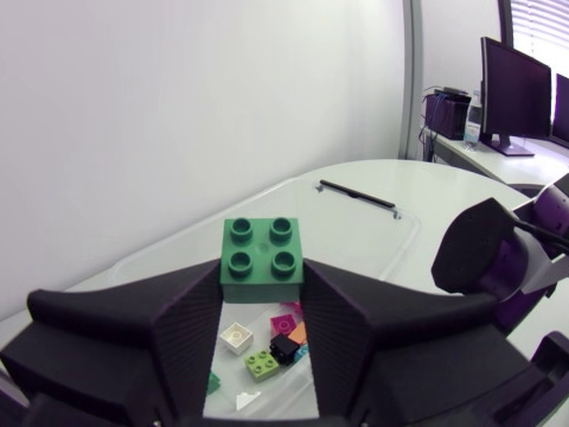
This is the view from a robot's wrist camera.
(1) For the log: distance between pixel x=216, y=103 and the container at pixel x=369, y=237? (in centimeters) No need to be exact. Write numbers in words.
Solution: Forty-three centimetres.
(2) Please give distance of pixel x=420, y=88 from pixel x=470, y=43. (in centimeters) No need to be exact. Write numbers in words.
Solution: One hundred twenty-four centimetres.
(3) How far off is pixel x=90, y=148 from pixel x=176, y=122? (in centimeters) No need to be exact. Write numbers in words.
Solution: Eighteen centimetres.
